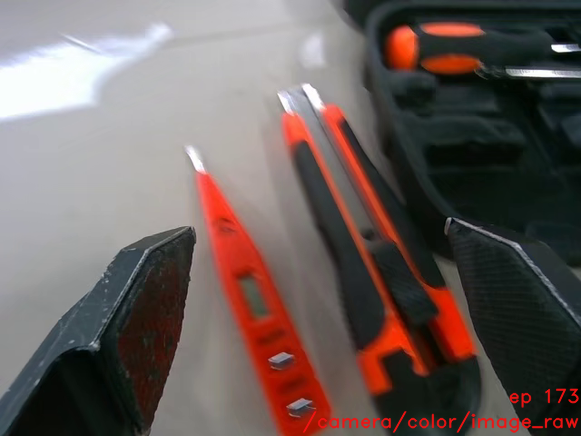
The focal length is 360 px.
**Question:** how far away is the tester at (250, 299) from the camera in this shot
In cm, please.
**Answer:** 12.4

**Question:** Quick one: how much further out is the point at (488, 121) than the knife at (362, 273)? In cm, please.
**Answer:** 3.2

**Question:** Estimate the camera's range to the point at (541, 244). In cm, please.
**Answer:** 7.1

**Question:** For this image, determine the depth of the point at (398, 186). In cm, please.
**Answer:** 14.8

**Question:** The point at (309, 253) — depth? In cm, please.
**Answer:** 13.6

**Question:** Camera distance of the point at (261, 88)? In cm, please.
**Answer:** 18.1

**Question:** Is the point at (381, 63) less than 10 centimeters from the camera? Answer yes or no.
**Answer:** no

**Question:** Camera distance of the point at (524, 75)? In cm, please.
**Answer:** 17.9

